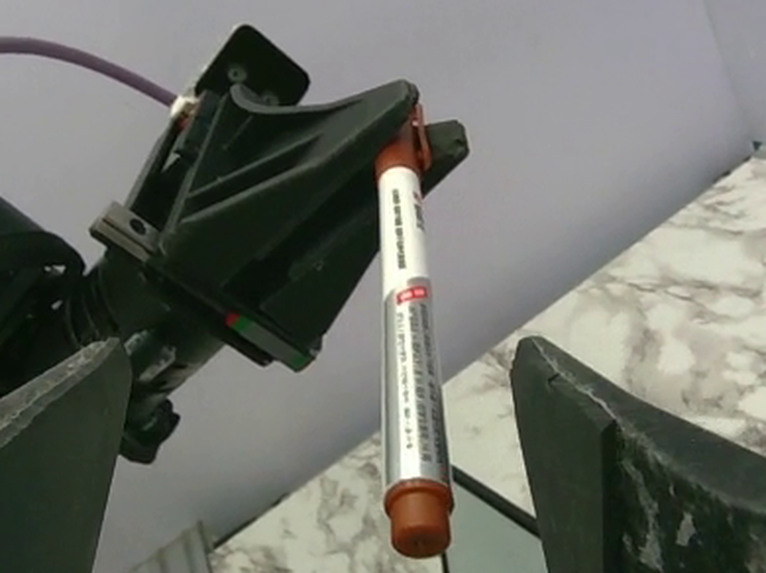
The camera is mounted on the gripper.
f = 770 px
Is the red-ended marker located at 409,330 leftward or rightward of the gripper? right
